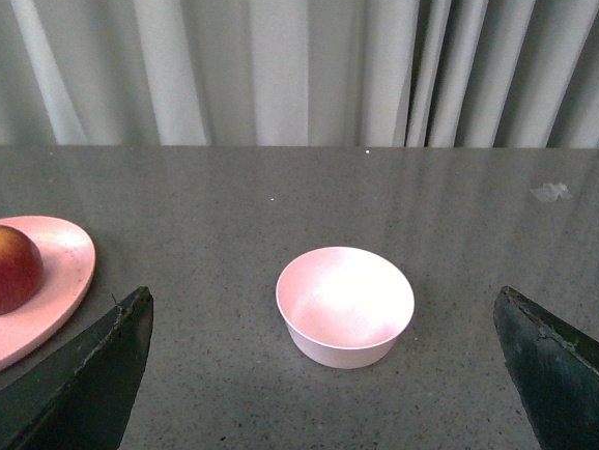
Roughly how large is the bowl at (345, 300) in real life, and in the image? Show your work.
Actual size ≈ 12.0 cm
Edges: (323, 247), (372, 362)
Size in the image = sqrt((372 - 323)^2 + (362 - 247)^2) = 125 px
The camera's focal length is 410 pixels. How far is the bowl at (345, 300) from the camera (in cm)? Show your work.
Distance = focal length * actual size / size in the image = 410 * 12.0 / 125 = 39.4 cm
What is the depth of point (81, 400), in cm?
7.1
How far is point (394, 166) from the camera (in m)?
0.668
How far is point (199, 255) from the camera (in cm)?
47.1
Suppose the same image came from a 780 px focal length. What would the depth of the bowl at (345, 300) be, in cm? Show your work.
Distance = focal length * actual size / size in the image = 780 * 12.0 / 125 = 74.9 cm
